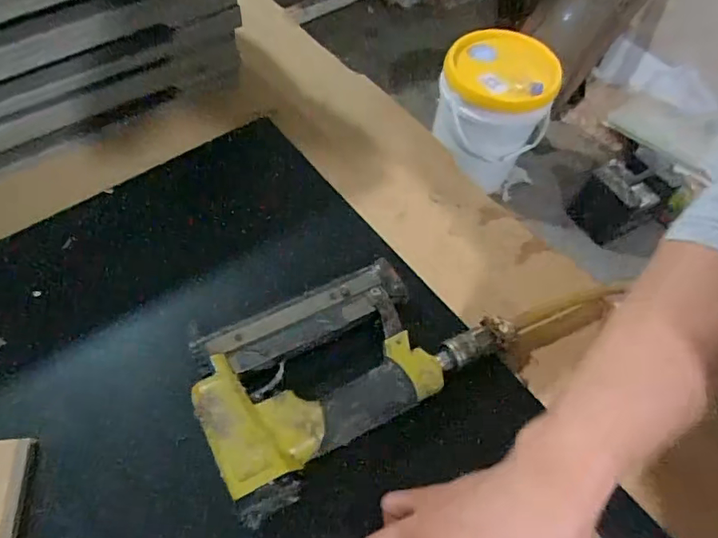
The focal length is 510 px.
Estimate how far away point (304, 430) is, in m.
0.368
